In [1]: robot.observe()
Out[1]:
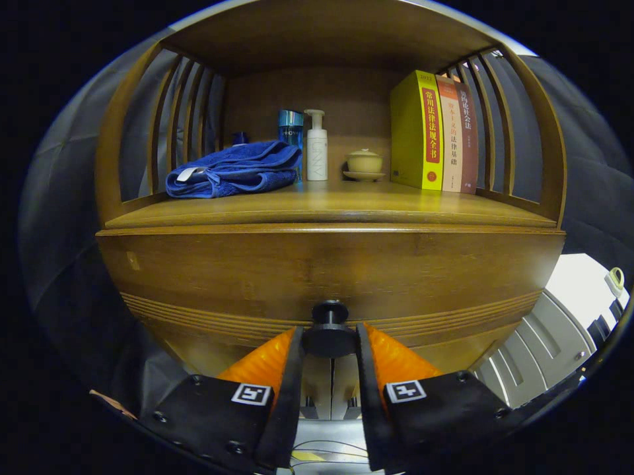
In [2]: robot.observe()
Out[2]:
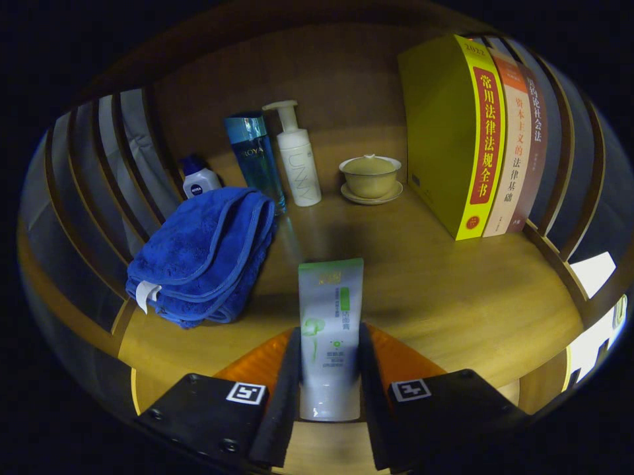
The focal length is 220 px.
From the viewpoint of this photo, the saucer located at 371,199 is 28.6 cm away.
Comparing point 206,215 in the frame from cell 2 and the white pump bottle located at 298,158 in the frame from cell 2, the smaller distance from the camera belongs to point 206,215 in the frame from cell 2.
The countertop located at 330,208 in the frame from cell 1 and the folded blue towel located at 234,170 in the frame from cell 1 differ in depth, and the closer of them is the countertop.
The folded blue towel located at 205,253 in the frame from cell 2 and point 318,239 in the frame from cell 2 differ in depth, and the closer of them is the folded blue towel located at 205,253 in the frame from cell 2.
